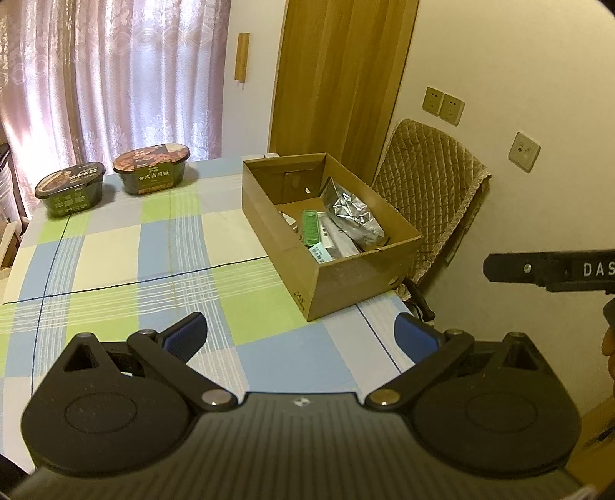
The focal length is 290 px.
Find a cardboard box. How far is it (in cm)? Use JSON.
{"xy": [287, 184], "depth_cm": 66.8}
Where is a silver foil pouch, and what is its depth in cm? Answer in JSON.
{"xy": [346, 210], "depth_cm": 56.2}
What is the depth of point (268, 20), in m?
0.729
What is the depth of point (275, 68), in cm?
75.0
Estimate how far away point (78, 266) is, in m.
0.453
